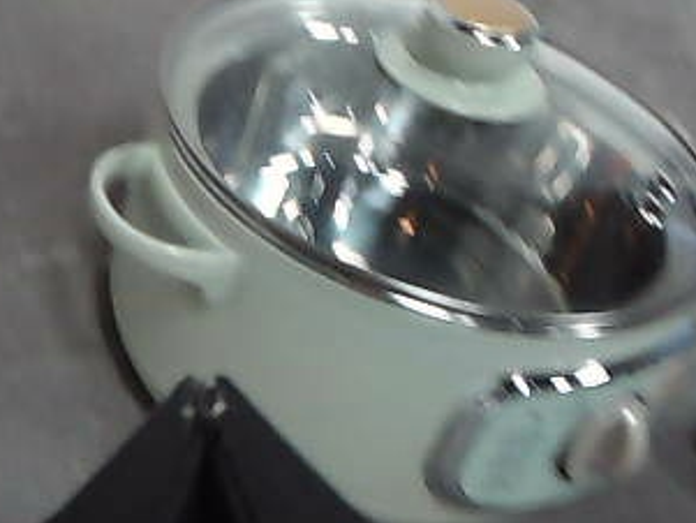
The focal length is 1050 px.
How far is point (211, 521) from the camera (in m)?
0.113
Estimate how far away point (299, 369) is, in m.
0.374
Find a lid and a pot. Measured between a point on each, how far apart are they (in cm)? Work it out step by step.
Lid: pixel (549, 158), depth ≈ 51.3 cm
Pot: pixel (396, 292), depth ≈ 34.6 cm
Offset in the image plane ≈ 11.6 cm
Depth offset = 51.3 − 34.6 = 16.7 cm
Total distance = √(offset in the image plane² + depth offset²) = √(11.6² + 16.7²) = 20.3 cm
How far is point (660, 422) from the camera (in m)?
0.526
